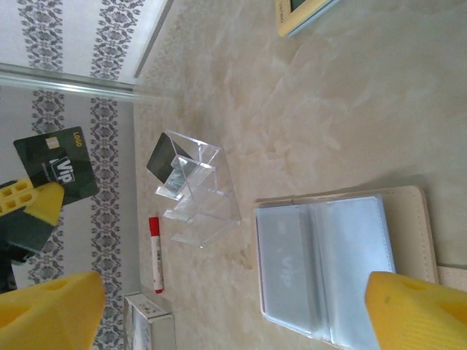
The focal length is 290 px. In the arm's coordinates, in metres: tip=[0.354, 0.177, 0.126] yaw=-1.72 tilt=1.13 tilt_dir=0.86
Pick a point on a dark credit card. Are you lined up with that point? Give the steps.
Dark credit card: pixel (58, 175)
Spot straight below the gripper: (421, 250)
Error right in the picture ≈ -0.239 m
Error up in the picture ≈ 0.047 m
Picture right, in the arm's axes = (cos(yaw), sin(yaw)) = (cos(-1.72), sin(-1.72)) = (-0.149, -0.989)
Picture up, in the arm's axes = (-sin(yaw), cos(yaw)) = (0.989, -0.149)
Move = error right × picture right + error up × picture up = -0.239 × (-0.149, -0.989) + 0.047 × (0.989, -0.149) = (0.082, 0.229) m
Goal = tip + move = (0.354, 0.177) + (0.082, 0.229) = (0.436, 0.406) m
Length of the move = √(0.082² + 0.229²) = 0.243 m
Lined up (within 0.02 m)? 0.243 ≥ 0.02, so no
